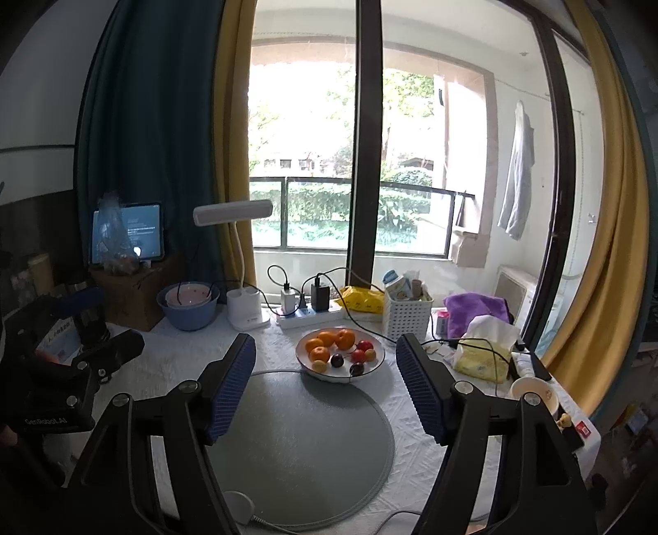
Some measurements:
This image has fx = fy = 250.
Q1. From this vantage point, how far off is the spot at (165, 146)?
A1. The spot at (165, 146) sits about 544 millimeters away.

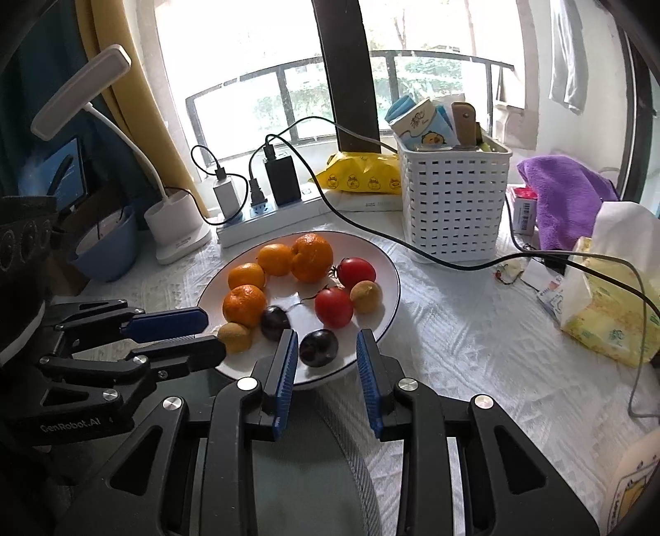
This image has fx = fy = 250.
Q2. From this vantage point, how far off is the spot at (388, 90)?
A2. The spot at (388, 90) sits about 1404 millimeters away.

